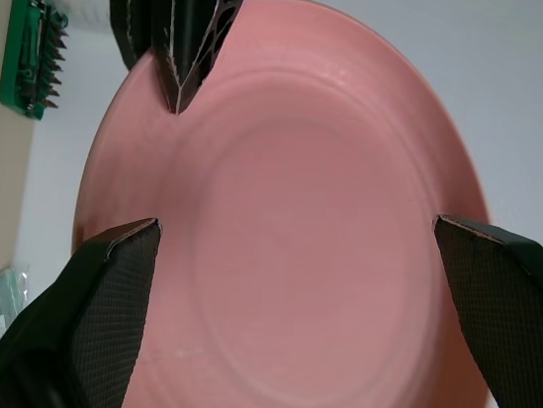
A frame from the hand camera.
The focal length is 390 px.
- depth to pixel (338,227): 17.5 centimeters.
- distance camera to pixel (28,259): 52.3 centimeters.
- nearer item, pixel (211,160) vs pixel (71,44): Pixel (211,160).
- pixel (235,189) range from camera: 15.2 centimeters.
